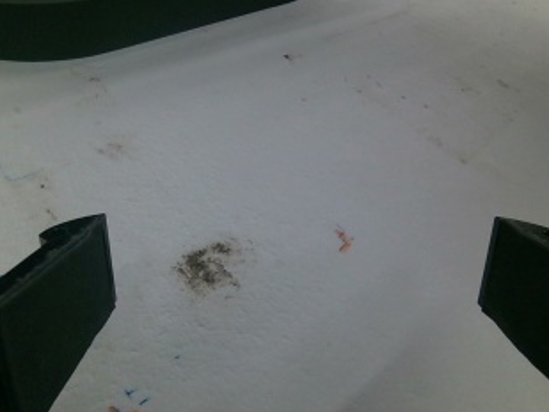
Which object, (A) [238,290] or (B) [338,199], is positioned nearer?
(A) [238,290]

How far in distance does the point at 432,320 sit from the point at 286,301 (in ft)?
0.178

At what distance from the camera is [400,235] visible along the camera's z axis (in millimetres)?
167

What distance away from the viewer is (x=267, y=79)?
0.738 ft

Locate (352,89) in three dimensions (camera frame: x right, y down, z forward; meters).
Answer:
(0.046, -0.069, 0.231)

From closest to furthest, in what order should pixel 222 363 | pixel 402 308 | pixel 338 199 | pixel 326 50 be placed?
pixel 222 363
pixel 402 308
pixel 338 199
pixel 326 50

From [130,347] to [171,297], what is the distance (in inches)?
0.82

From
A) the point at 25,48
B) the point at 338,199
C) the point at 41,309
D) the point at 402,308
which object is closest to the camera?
the point at 41,309

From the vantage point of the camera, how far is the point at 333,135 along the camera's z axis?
0.201 m

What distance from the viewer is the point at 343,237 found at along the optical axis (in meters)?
0.161

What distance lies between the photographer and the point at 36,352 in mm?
60

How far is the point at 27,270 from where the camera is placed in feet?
0.205

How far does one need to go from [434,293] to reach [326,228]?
49mm

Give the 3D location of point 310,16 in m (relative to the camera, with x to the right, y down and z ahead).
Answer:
(0.026, -0.139, 0.286)

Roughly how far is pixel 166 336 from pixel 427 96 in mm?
204

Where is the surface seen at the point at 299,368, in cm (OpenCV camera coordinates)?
(0.8, 5.3, 12.4)

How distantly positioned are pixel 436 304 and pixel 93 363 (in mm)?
121

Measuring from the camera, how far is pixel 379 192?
0.592 feet

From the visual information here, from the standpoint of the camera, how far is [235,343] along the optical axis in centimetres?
12.6

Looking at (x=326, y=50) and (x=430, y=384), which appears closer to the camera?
(x=430, y=384)

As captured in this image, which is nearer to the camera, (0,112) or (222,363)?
(222,363)

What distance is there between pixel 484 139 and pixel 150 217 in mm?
185

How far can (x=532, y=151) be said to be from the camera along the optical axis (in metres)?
0.220
